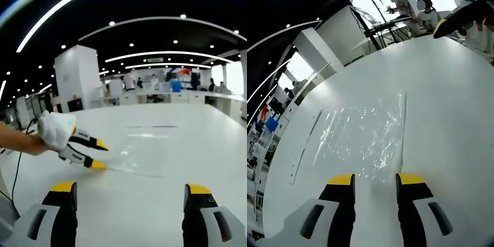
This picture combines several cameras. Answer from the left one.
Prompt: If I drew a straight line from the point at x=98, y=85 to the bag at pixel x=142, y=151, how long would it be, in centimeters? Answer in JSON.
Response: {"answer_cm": 310.0}

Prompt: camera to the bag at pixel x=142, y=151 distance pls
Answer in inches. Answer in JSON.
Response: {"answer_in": 13.4}

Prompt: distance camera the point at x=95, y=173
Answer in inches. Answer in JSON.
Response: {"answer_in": 10.7}

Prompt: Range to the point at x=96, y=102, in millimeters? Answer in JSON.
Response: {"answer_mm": 2827}

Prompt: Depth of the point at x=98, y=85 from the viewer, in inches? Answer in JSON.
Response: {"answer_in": 120.8}

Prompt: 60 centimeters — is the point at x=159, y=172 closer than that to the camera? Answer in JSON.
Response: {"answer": true}

